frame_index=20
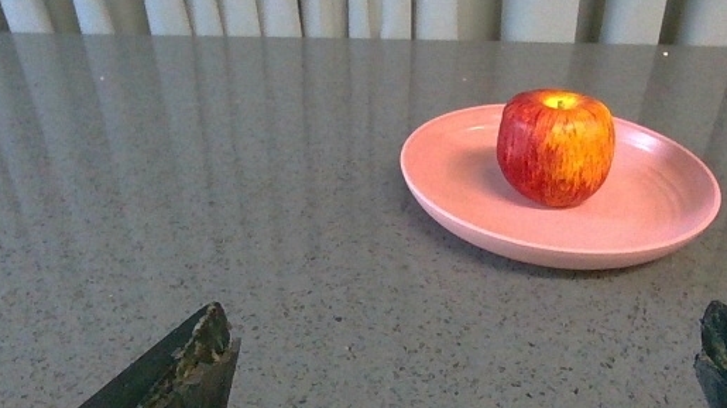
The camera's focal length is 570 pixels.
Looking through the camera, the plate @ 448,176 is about 379 mm away.
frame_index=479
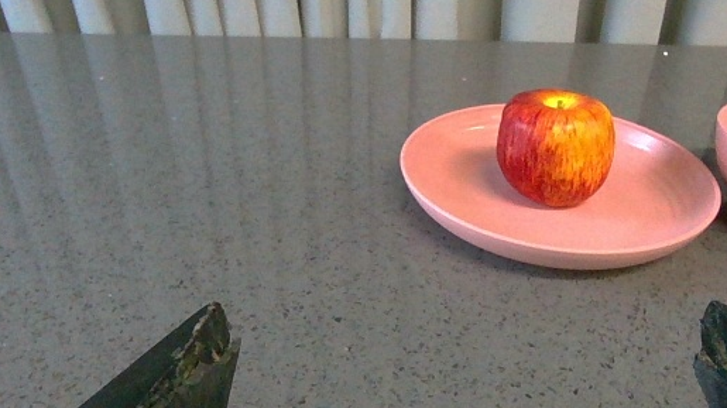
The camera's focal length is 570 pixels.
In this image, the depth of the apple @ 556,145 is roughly 317 mm.
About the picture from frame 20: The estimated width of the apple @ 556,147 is 69 mm.
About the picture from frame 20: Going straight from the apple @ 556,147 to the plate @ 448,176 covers 85 mm.
